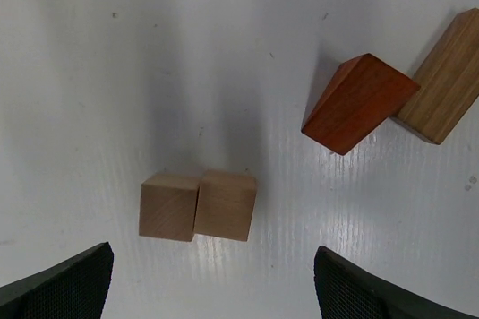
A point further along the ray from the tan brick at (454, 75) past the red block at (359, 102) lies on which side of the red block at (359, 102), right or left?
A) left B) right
A

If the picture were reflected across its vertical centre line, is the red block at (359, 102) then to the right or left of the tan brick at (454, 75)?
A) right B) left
A

